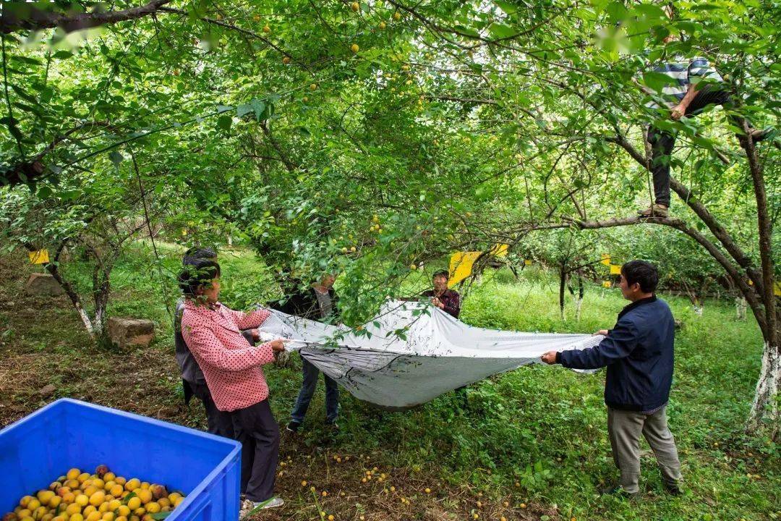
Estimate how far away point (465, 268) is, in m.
3.223
